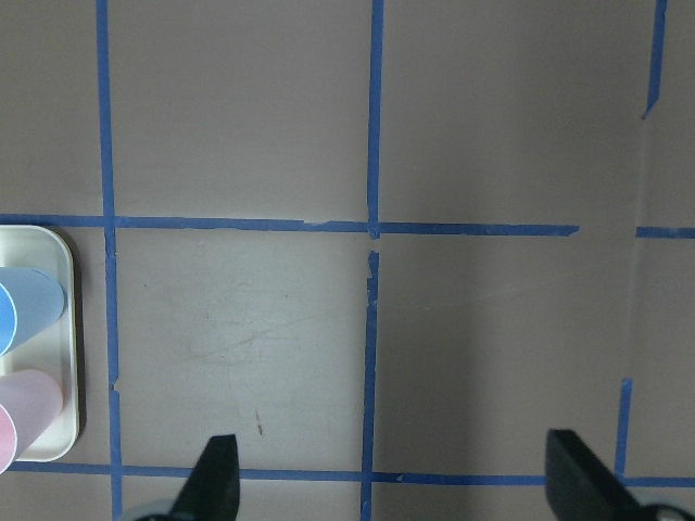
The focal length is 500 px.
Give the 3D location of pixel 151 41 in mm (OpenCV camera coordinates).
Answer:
(-174, -194, 440)

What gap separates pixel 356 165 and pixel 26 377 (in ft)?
1.150

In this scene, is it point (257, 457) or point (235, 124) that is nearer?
point (235, 124)

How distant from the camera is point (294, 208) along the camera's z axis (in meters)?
0.456

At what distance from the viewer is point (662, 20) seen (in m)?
0.435

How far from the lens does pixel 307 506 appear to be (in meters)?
0.486

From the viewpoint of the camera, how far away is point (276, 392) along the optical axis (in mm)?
474

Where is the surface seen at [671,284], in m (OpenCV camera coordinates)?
(0.294, 0.020, 0.460)

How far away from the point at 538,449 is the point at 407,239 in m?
0.237

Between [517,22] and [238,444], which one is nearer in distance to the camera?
[517,22]

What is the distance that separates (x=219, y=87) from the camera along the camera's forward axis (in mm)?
444

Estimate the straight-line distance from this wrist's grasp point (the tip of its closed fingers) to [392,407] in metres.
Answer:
0.326

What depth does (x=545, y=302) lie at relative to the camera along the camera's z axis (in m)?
0.463

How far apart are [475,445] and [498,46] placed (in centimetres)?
36.5

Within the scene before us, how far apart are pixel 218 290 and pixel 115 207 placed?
119 millimetres

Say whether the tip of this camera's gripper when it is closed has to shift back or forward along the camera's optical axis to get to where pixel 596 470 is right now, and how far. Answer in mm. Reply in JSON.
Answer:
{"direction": "back", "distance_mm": 40}

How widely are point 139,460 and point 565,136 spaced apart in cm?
49.7

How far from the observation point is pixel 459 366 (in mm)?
470

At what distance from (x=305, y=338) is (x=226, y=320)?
75 mm

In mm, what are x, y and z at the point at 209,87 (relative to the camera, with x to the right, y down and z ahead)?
(-125, -155, 444)

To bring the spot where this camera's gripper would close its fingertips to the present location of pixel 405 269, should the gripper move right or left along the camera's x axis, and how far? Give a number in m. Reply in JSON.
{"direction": "right", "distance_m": 0.038}

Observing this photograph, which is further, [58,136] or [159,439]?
[159,439]

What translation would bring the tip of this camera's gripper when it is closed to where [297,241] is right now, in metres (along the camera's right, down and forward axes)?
(-0.061, -0.077, 0.298)

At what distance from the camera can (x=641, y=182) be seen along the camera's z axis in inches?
17.73

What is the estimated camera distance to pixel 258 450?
48.1 cm
